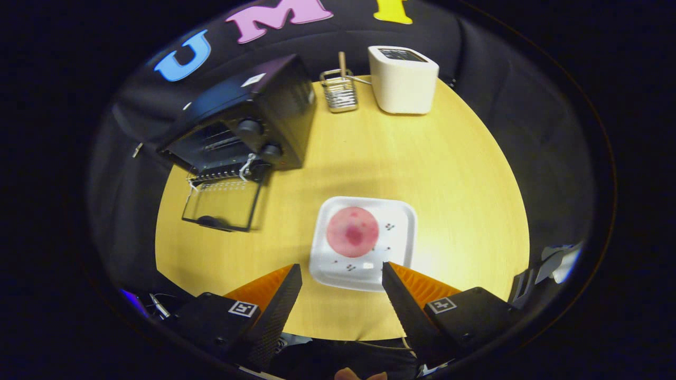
(1) between the spot at pixel (x=479, y=246) and the spot at pixel (x=322, y=93) which is further from camera
Solution: the spot at pixel (x=322, y=93)
(2) Depth to the spot at pixel (x=447, y=169), please. Answer in centimetres.
Solution: 26.9 cm
(3) Roughly how far is the spot at pixel (x=479, y=246) from the spot at pixel (x=335, y=228) in the actual scene? Answer in centimetres.
Solution: 24.7 cm
(4) What distance separates the spot at pixel (x=298, y=206) from the spot at pixel (x=395, y=240)? Answer in centimetres.
Solution: 17.4 cm
